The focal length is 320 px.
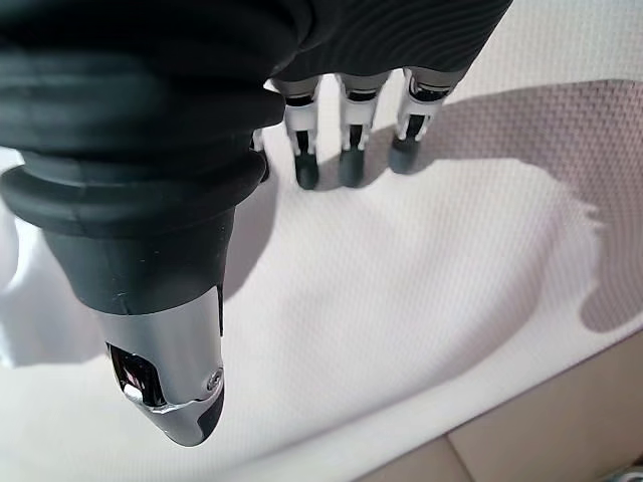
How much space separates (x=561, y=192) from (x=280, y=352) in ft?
0.553

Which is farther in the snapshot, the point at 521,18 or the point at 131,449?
the point at 131,449

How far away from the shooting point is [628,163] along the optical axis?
15.0 cm

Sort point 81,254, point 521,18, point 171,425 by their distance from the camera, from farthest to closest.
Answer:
point 521,18 → point 171,425 → point 81,254

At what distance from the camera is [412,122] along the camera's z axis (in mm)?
137

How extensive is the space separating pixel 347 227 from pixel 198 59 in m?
0.135

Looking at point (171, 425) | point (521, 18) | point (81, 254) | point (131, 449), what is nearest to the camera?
point (81, 254)

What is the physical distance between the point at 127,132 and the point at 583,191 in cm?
19.7

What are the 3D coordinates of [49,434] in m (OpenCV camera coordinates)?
(-0.172, 0.119, 0.211)

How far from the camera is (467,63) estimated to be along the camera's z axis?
0.314 ft

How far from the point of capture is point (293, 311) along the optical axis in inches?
7.20

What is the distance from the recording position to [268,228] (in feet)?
0.565

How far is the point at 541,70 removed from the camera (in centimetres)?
15.2

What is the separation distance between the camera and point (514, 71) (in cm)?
15.3

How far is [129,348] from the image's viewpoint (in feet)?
0.198

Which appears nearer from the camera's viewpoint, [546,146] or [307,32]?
[307,32]

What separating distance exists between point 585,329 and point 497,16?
0.626 ft

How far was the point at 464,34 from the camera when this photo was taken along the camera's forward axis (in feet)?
0.267

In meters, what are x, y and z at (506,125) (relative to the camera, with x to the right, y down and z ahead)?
(0.099, -0.065, 0.158)

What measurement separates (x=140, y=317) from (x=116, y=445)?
207 mm

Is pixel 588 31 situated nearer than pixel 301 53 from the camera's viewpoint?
No

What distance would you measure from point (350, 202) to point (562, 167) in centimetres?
10.4

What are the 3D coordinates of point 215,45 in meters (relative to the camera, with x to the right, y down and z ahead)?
(-0.013, -0.031, 0.046)
